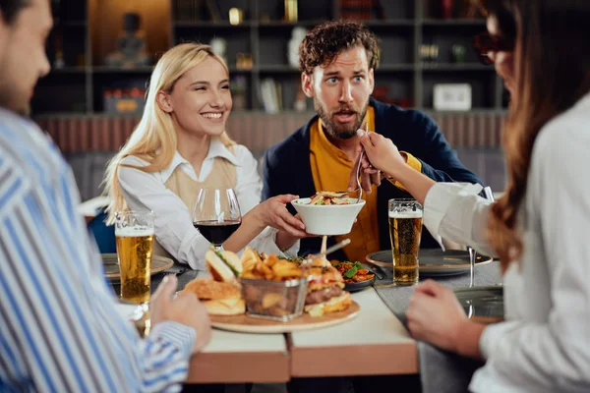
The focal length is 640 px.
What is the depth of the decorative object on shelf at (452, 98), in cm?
591.8
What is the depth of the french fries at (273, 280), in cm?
117.3
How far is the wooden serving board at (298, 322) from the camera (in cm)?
115.6
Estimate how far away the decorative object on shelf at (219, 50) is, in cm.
585.5
